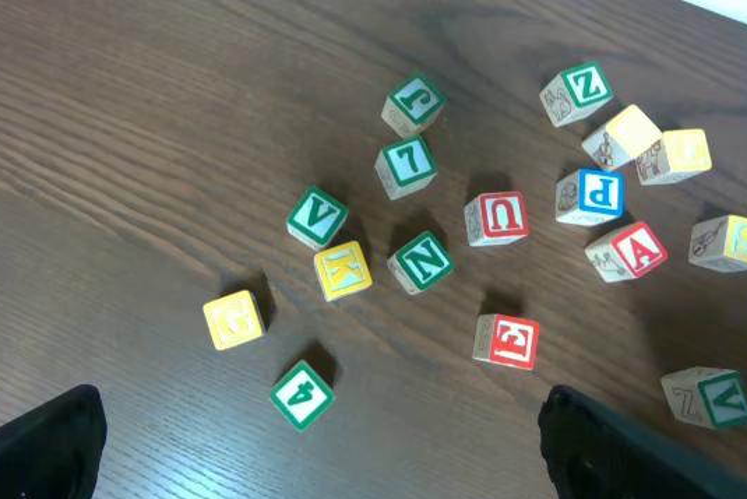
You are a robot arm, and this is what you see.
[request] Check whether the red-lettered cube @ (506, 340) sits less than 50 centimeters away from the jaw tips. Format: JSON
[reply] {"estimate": true}
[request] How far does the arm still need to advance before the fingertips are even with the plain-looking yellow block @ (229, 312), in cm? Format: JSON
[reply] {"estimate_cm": 16.6}
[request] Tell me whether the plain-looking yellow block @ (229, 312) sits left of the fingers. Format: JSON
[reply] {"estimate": true}
